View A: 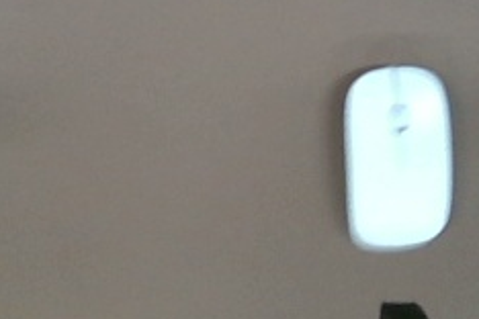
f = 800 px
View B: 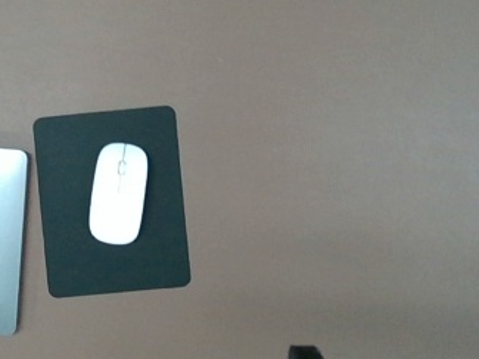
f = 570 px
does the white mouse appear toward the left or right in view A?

right

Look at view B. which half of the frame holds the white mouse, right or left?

left

